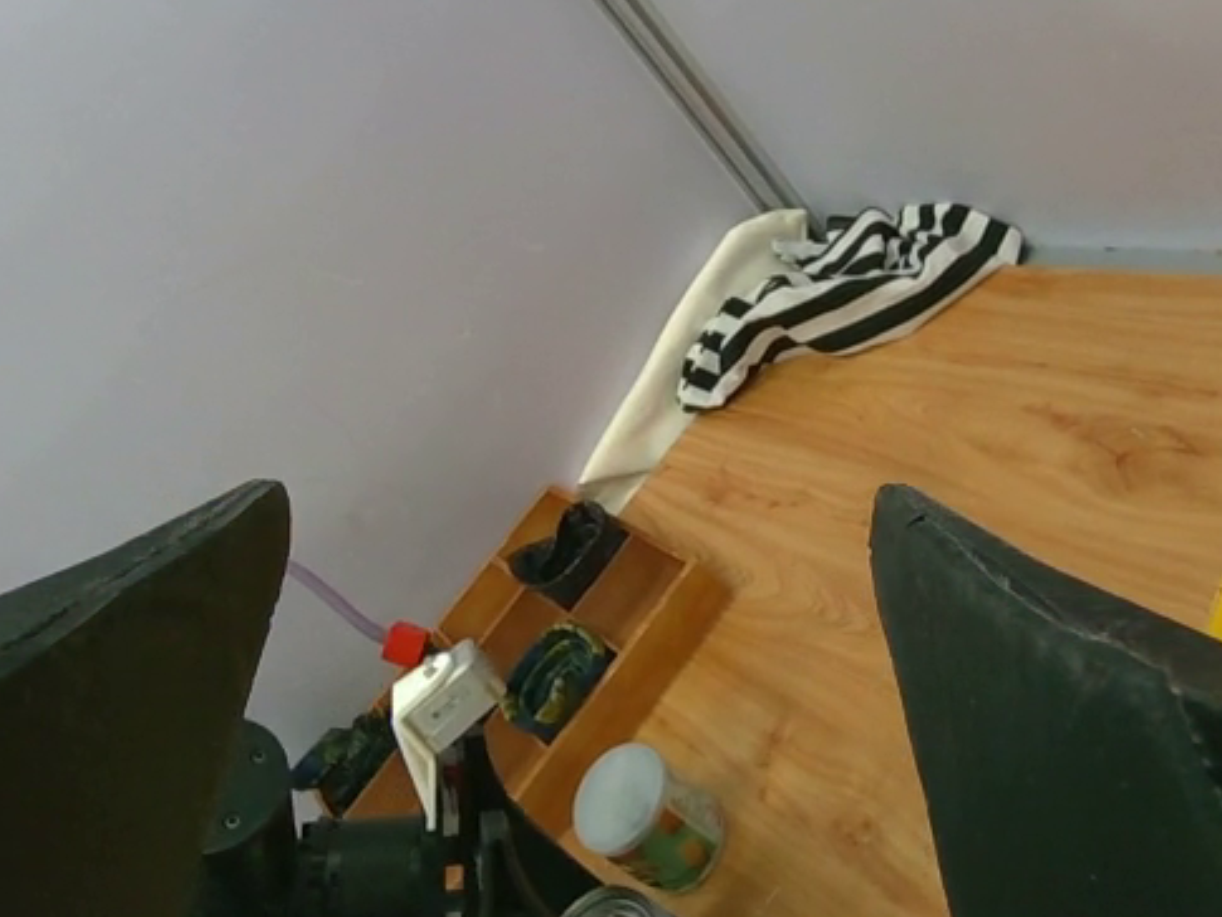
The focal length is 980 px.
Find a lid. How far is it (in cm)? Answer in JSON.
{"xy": [621, 794], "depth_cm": 58.9}
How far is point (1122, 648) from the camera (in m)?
0.084
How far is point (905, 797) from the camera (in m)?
0.546
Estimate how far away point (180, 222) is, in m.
0.767
